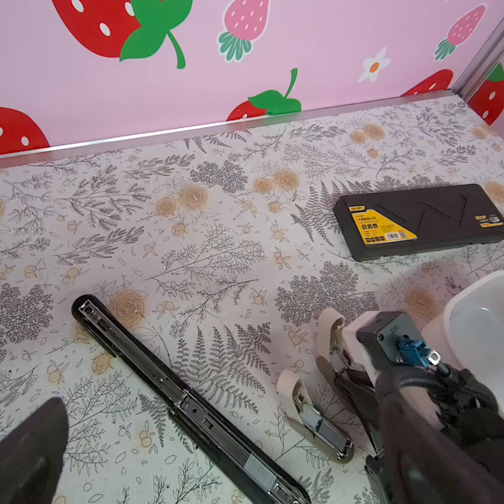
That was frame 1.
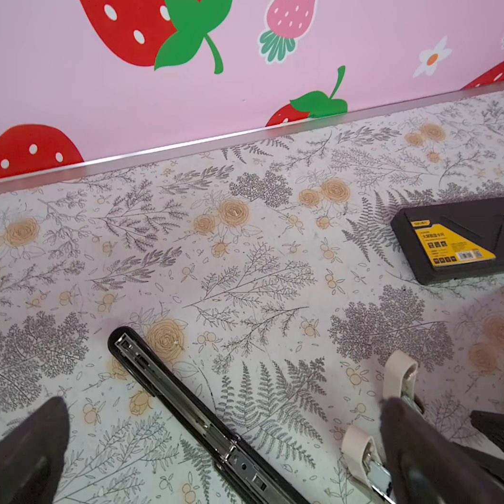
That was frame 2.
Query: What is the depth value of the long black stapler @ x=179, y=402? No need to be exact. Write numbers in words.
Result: twenty-eight centimetres
